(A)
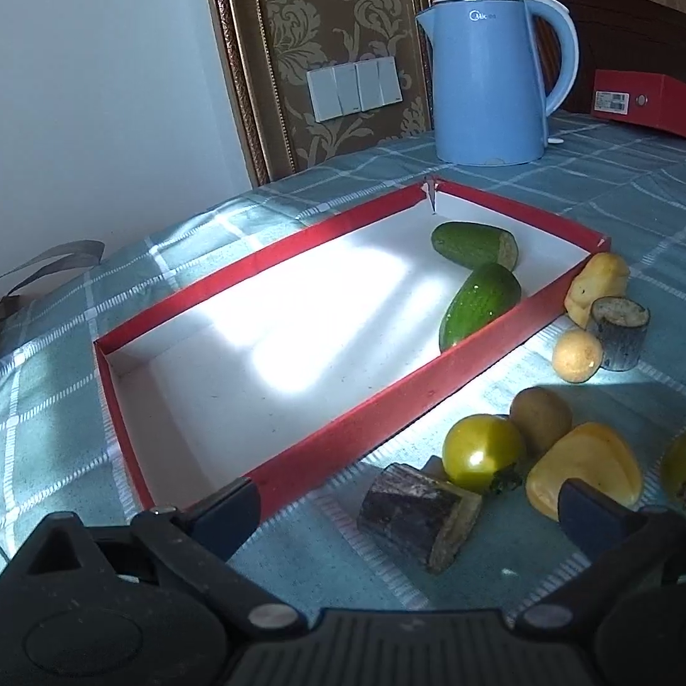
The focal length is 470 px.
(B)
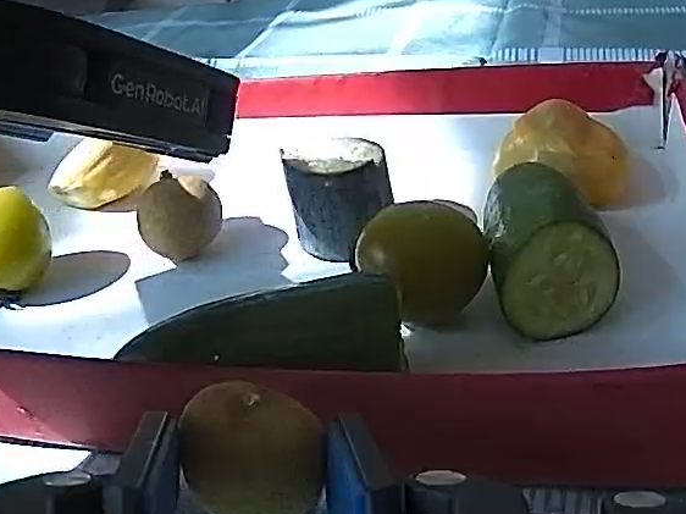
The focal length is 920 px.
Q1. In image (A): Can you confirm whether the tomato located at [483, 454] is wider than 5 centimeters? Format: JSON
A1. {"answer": false}

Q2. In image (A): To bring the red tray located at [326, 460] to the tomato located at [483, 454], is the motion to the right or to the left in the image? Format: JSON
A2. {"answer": "right"}

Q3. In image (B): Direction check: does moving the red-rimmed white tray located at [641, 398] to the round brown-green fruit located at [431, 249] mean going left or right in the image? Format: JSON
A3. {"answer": "left"}

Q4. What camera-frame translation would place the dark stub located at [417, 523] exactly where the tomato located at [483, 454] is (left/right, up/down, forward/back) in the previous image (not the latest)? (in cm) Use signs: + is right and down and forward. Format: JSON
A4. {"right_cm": 2.6, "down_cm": -2.1, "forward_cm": 2.3}

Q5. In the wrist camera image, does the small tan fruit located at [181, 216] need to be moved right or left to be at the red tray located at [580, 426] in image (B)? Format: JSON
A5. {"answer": "right"}

